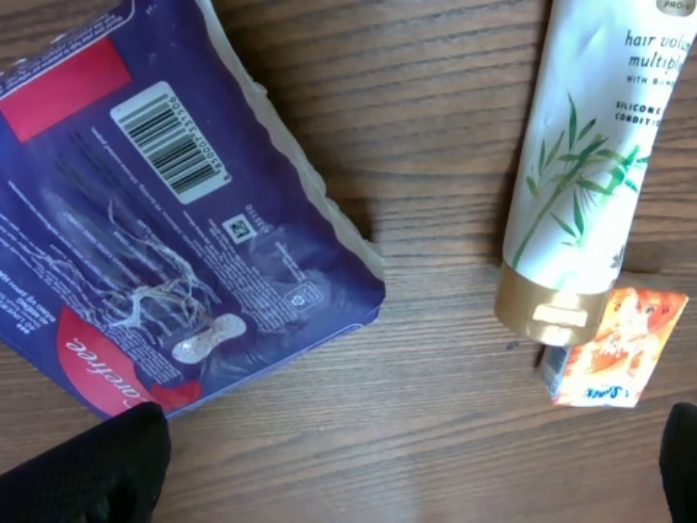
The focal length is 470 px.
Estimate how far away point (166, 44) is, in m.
0.13
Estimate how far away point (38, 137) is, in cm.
13.0
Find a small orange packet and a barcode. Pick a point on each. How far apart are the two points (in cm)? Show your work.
Small orange packet: pixel (596, 372), depth ≈ 24.6 cm
Barcode: pixel (153, 118), depth ≈ 13.2 cm
Offset in the image plane ≈ 19.7 cm
Depth offset = 24.6 - 13.2 = 11.4 cm
Straight-line distance = sqrt(offset in the image plane^2 + depth offset^2) = sqrt(19.7^2 + 11.4^2) = 22.8 cm
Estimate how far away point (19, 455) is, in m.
0.27
